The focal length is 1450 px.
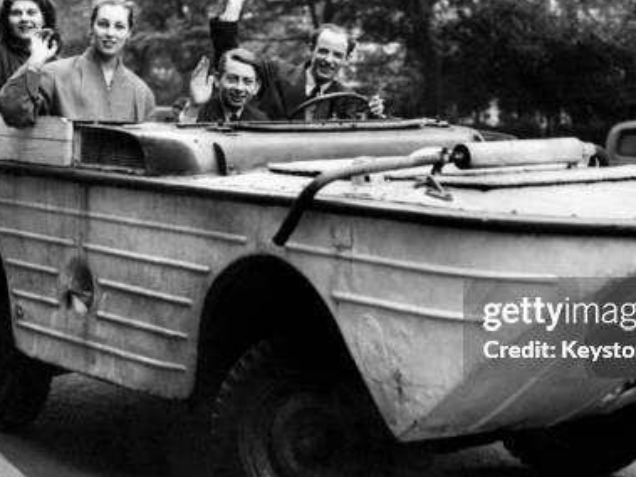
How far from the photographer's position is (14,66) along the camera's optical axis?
23.6 ft

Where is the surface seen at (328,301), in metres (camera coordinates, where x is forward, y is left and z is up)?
(4.33, -0.03, -0.19)

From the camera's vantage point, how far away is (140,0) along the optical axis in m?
25.8

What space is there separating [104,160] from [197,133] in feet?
1.32

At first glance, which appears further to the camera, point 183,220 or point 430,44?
point 430,44

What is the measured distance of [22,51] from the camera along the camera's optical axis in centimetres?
734

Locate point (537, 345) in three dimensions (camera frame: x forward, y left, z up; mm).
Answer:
(3997, -608, -295)

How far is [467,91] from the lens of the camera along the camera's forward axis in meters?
26.2

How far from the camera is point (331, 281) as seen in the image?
4.31 m

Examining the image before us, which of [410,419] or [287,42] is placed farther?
[287,42]

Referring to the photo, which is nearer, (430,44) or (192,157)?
(192,157)

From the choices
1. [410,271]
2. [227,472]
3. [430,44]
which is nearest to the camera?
[410,271]

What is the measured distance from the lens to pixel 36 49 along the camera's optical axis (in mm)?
5876

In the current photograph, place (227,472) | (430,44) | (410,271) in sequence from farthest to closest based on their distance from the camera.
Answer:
1. (430,44)
2. (227,472)
3. (410,271)

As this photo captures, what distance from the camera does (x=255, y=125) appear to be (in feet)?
17.8

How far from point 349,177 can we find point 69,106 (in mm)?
2178

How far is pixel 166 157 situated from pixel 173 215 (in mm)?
236

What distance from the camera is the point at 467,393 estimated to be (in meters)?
4.06

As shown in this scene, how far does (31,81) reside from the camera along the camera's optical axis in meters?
5.81

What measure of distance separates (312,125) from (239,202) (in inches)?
41.5

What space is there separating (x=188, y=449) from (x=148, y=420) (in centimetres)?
60

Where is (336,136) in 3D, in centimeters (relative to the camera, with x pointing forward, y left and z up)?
(553, -7, 39)

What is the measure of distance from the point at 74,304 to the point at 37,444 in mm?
939
